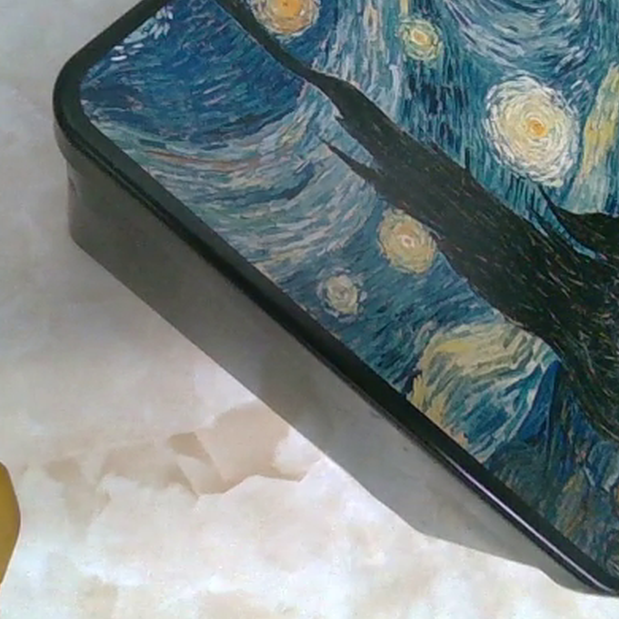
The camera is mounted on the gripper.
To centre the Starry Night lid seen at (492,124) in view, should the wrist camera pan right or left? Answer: Right.
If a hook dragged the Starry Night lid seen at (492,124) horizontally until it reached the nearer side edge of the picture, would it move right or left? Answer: Right.
